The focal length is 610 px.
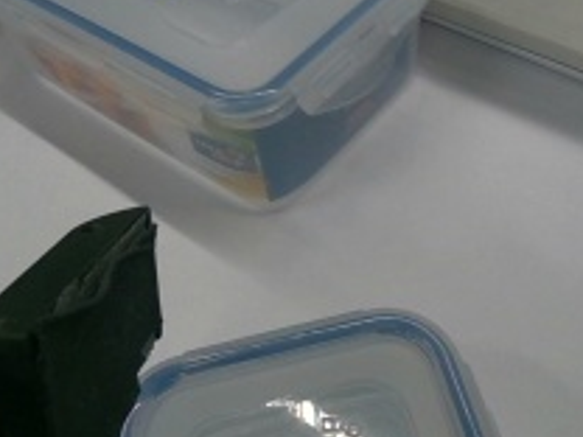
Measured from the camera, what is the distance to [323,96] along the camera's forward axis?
0.733 ft

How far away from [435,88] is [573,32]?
71 mm

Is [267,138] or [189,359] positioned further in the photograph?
[267,138]

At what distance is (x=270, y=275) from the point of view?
241mm

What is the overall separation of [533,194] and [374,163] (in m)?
0.069

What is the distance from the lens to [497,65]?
0.968ft

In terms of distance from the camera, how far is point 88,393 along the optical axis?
0.076 metres

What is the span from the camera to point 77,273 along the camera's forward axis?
7.8 cm

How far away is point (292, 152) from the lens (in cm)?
24.2

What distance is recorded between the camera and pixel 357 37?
22.0 cm

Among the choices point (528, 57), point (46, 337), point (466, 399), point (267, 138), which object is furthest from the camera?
point (528, 57)

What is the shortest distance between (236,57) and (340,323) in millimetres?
102

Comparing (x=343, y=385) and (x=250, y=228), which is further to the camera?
(x=250, y=228)

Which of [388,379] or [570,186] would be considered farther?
[570,186]

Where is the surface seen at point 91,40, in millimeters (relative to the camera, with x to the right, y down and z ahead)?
(-73, -65, 228)

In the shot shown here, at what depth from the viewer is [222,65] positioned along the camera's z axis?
21.3 centimetres

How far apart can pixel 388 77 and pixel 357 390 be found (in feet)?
0.529

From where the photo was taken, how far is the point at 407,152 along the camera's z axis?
0.883 ft

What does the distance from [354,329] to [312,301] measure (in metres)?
0.066

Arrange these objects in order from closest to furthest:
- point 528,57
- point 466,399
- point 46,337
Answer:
point 46,337
point 466,399
point 528,57

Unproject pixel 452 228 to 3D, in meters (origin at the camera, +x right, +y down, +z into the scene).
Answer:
(0.065, 0.004, 0.242)

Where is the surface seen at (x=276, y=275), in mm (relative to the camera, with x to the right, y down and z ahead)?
(-5, 22, 240)

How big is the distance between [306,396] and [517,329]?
0.316 ft
